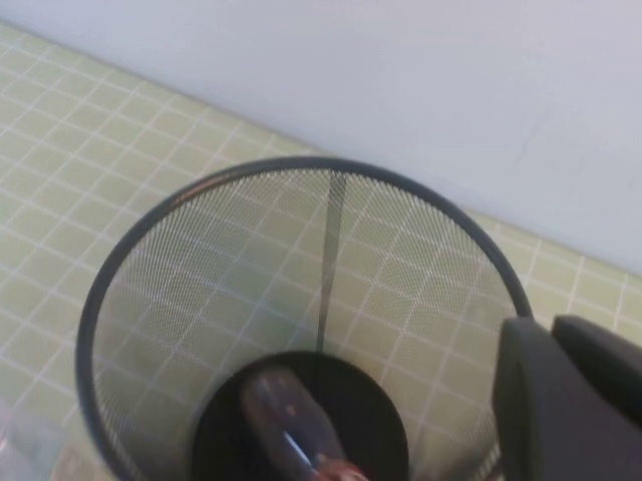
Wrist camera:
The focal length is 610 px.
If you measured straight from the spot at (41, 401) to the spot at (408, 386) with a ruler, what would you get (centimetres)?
about 35.8 cm
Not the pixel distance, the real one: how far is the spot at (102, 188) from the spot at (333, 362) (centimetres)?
about 38.1 cm
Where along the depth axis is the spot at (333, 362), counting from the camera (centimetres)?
about 60.1 cm
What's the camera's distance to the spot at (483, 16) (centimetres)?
about 52.1 cm
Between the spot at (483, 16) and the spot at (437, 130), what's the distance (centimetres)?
about 14.4 cm
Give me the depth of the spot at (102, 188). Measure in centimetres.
about 76.8 cm
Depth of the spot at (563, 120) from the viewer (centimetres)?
about 57.1 cm
